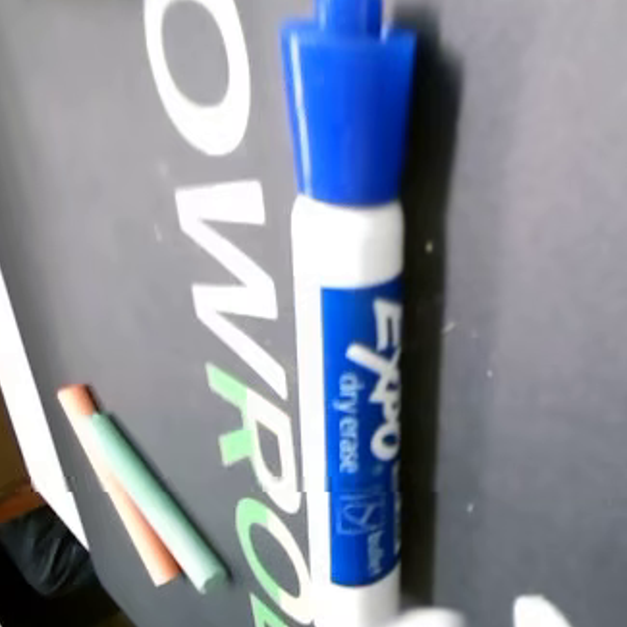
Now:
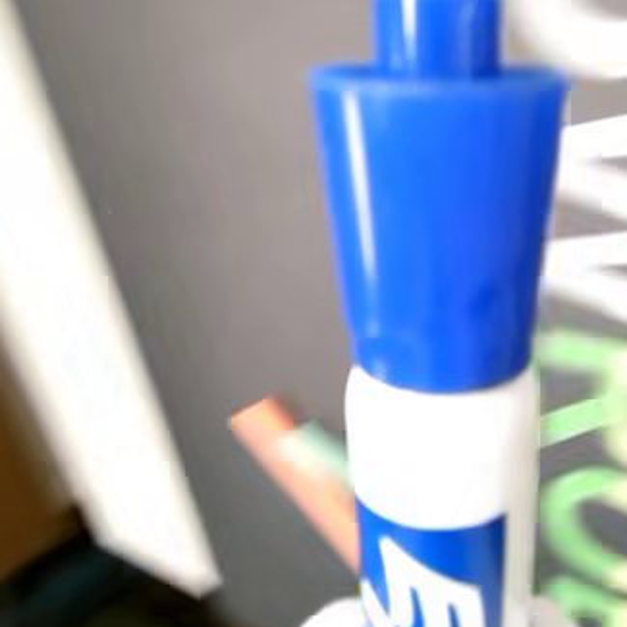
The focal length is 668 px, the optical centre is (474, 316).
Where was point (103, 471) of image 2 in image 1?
[25, 422]
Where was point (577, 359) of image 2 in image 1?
[226, 389]
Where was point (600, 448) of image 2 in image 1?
[253, 477]
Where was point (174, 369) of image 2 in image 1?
[43, 344]
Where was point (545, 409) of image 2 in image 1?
[217, 433]
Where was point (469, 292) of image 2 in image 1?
moved
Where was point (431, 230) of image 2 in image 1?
moved
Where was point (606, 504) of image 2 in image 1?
[262, 530]
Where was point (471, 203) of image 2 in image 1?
moved
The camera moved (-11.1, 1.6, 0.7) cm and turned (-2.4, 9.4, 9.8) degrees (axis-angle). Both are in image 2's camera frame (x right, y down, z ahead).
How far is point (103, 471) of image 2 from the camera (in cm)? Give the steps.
In image 1: (25, 422)
Lens distortion: small
Without the rotation = (25, 422) rotated by (2.4, -9.4, -9.8) degrees = (-123, 500)
Parallax in x = -123 - 103 = -226 px
Pixels from centre = -123 - 474 = -597 px
Depth = (focal length × move right - pixels from centre × move ahead) / parallax = (668 × (-11.1) - (-597) × 0.7) / (-226) = (-7414.8 - (-417.9)) / (-226) = -6996.9 / (-226) = 31.0 cm
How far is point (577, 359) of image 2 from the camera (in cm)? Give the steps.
In image 1: (226, 389)
Lens distortion: small
Without the rotation = (226, 389) rotated by (2.4, -9.4, -9.8) degrees = (110, 419)
Parallax in x = 110 - 577 = -467 px
Pixels from centre = 110 - 474 = -364 px
Depth = (focal length × move right - pixels from centre × move ahead) / parallax = (668 × (-11.1) - (-364) × 0.7) / (-467) = (-7414.8 - (-254.8)) / (-467) = -7160 / (-467) = 15.3 cm
